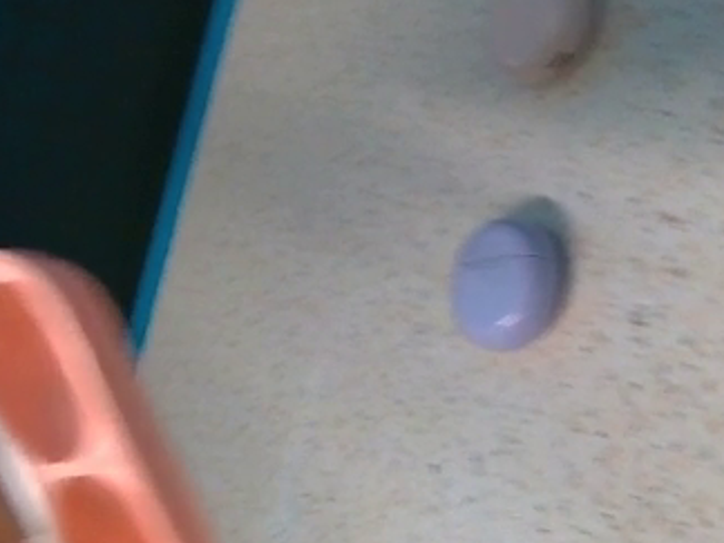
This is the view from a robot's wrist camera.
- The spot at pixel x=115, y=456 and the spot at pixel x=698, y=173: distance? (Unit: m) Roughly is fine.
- 0.22 m.
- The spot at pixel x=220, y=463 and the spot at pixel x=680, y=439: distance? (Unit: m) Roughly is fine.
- 0.34 m.
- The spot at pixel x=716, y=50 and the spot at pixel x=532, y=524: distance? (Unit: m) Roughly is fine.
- 0.17 m.
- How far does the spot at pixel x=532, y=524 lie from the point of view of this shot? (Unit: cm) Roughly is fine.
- 30 cm.
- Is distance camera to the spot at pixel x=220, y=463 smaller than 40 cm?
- No.
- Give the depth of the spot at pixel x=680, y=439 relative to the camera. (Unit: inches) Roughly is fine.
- 10 in.
